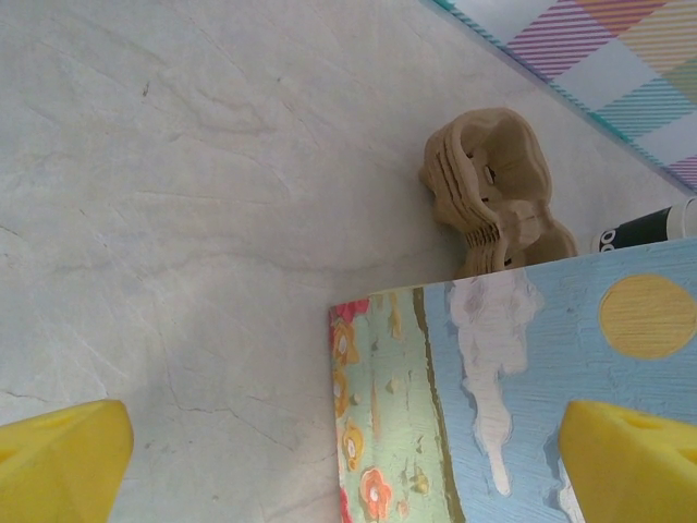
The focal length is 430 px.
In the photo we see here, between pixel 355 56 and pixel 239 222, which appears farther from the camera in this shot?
pixel 355 56

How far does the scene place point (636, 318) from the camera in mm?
153

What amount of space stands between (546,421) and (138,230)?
0.284m

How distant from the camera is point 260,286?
0.343 m

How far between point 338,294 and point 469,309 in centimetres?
16.3

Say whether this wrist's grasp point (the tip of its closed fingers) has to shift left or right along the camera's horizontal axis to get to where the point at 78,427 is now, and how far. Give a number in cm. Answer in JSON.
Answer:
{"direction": "left", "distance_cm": 4.8}

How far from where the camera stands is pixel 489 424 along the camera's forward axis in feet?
0.676

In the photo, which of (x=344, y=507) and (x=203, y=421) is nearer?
(x=203, y=421)

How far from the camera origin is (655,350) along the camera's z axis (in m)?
0.146

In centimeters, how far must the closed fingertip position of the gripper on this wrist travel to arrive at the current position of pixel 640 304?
12.4

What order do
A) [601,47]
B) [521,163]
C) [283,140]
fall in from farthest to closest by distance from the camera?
[601,47] > [521,163] > [283,140]

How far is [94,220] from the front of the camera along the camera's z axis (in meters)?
0.299

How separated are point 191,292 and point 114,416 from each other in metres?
0.240

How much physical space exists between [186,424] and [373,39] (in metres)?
0.401

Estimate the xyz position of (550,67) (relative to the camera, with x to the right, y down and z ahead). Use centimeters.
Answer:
(27.7, -26.0, 56.3)

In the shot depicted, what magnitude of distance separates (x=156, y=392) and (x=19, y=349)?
0.288 ft

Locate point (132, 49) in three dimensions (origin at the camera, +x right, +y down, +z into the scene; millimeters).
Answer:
(-165, -168, 333)

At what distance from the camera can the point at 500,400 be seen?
20.1 cm

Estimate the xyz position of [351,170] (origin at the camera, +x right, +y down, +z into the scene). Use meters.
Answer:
(0.008, -0.086, 0.401)

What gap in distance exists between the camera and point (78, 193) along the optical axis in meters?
0.298

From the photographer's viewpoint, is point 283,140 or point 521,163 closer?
point 283,140

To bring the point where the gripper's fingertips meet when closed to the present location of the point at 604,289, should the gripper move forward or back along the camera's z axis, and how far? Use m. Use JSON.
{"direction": "forward", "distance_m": 0.072}

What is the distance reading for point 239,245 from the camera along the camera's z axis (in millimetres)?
342

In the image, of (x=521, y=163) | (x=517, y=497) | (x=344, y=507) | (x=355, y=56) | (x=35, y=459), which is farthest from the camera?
(x=355, y=56)

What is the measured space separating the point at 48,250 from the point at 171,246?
7.8 centimetres

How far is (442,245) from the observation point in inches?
17.00

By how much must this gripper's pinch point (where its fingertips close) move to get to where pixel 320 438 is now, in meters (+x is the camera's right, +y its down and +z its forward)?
(-0.018, 0.105, 0.248)
